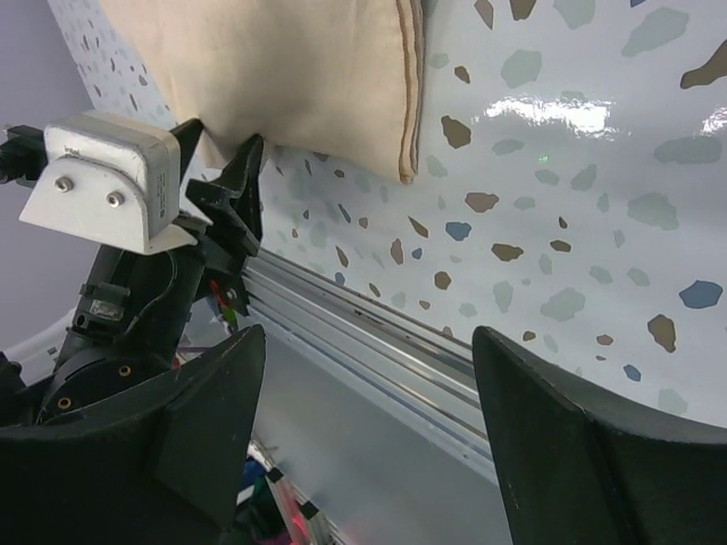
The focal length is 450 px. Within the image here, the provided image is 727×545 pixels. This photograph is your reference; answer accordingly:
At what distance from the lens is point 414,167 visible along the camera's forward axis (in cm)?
26.2

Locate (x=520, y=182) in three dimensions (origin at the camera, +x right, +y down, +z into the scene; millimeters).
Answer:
(72, -48, 218)

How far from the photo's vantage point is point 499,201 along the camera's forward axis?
23.2 cm

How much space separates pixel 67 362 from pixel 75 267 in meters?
0.65

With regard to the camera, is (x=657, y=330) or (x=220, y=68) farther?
(x=220, y=68)

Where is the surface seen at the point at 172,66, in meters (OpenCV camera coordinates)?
(-0.131, -0.140, 0.290)

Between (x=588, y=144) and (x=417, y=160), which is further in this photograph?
(x=417, y=160)

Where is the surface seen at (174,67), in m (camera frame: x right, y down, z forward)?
(-0.129, -0.138, 0.288)

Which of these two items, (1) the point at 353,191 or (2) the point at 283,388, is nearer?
(1) the point at 353,191

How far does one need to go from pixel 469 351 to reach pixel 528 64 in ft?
0.60

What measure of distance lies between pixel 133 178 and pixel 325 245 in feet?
0.67

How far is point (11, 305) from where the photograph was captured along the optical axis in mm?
710

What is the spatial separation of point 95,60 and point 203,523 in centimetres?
65.6

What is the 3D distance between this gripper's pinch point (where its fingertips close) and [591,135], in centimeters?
12.6

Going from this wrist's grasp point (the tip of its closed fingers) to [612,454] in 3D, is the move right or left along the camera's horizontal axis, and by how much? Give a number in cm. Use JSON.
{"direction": "right", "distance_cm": 3.5}

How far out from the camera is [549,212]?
0.705ft

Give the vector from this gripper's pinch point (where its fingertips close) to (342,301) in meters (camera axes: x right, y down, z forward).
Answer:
(-0.025, 0.002, 0.251)

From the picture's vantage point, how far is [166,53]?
0.942 feet

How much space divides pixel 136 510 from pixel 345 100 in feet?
0.75

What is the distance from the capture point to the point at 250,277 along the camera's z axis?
0.52 metres

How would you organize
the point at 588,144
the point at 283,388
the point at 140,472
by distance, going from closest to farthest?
the point at 140,472
the point at 588,144
the point at 283,388

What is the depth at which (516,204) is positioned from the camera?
226mm

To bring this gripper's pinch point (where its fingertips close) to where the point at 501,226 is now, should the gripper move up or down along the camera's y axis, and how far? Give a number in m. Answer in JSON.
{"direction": "up", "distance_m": 0.046}

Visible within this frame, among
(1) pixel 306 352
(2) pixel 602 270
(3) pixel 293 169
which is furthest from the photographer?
(1) pixel 306 352

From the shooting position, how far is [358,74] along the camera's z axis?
0.768 ft

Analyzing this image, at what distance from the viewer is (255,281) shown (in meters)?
0.52

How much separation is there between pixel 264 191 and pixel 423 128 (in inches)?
8.06
